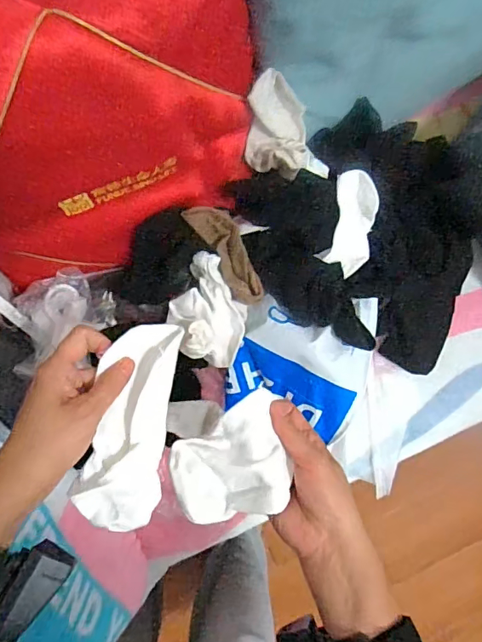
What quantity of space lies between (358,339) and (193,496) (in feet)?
0.893

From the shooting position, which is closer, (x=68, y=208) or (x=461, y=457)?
(x=68, y=208)

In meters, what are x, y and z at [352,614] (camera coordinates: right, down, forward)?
(0.080, 0.211, 0.342)

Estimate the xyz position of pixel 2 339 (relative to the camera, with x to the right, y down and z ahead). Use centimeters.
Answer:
(-26.1, 2.0, 52.2)

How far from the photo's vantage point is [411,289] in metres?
0.611

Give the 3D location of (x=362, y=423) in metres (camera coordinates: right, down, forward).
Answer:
(0.167, 0.142, 0.656)

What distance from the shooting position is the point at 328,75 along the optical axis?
488 millimetres

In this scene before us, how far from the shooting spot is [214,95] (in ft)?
1.451

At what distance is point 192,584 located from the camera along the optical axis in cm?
88.4

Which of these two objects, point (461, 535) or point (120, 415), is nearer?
point (120, 415)

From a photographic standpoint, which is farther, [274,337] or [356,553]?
[274,337]

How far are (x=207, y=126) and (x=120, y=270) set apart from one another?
0.645 ft

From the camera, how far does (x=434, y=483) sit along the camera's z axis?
1.222 metres

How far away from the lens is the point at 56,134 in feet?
1.309

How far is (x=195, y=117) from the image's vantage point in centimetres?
45.2

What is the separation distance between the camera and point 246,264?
53.7 cm

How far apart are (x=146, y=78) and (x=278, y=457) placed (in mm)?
329

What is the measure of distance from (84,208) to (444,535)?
1.192m

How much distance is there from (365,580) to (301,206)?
369mm

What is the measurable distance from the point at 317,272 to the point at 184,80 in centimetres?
24.3

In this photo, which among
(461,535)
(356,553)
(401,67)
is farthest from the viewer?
(461,535)

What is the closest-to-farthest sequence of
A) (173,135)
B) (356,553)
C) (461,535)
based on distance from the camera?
(356,553)
(173,135)
(461,535)

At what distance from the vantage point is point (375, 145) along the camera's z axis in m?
0.570
